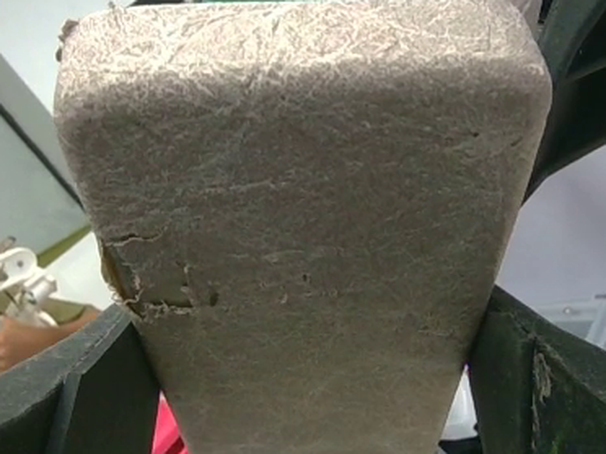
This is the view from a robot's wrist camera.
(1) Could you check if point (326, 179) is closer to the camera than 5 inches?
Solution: yes
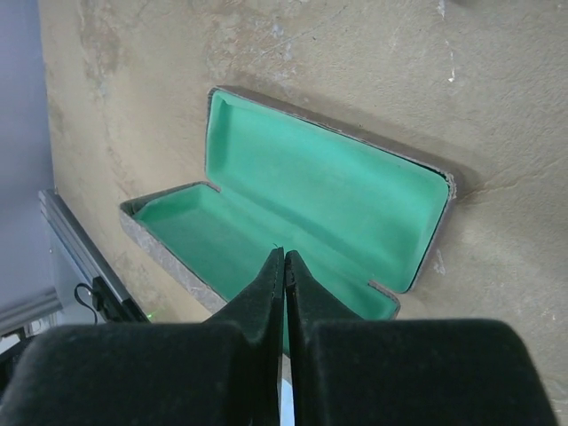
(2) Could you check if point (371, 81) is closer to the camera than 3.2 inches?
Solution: no
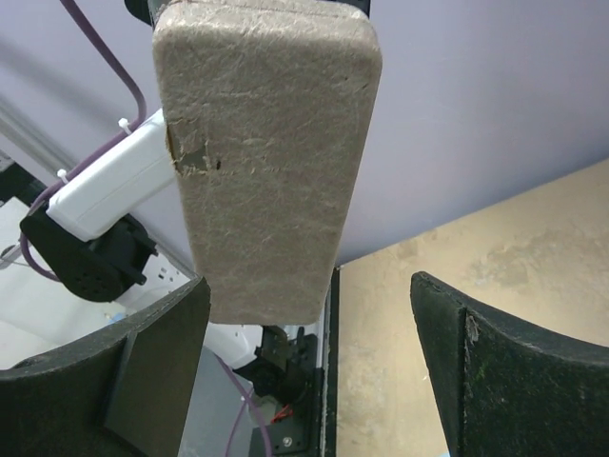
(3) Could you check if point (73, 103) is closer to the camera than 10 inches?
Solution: no
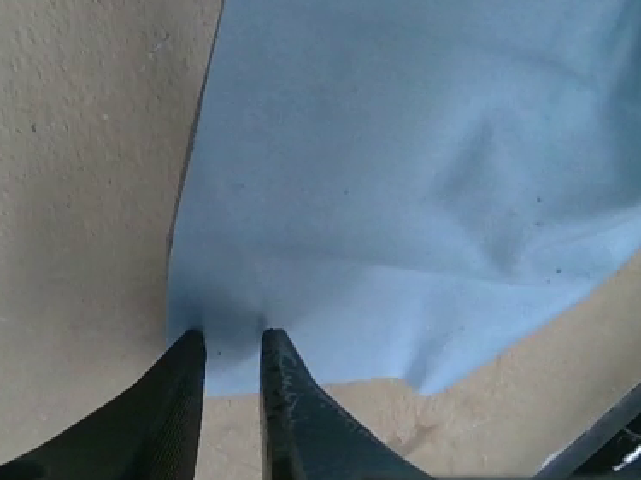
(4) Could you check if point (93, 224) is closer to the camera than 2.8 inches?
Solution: no
